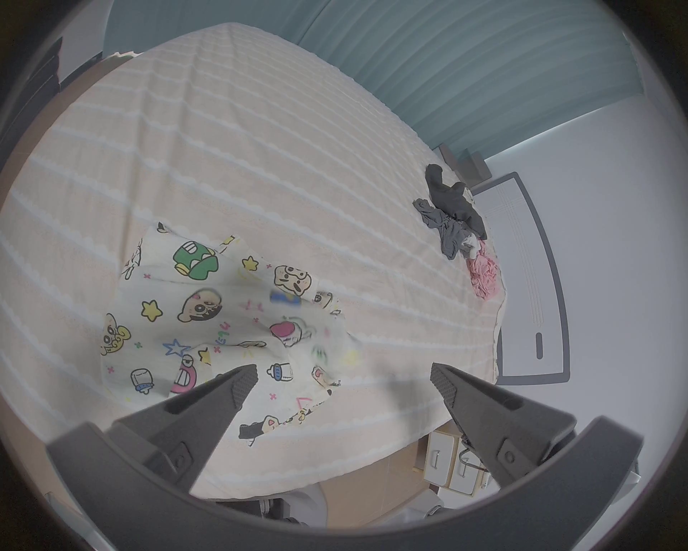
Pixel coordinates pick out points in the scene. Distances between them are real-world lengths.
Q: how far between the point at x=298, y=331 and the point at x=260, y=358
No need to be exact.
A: approximately 54 millimeters
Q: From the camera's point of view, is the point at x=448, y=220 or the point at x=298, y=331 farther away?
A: the point at x=448, y=220
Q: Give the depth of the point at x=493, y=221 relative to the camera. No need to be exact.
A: approximately 1109 millimeters
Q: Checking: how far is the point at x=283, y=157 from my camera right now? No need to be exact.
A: approximately 319 millimeters
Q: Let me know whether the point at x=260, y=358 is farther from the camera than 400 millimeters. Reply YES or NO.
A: NO
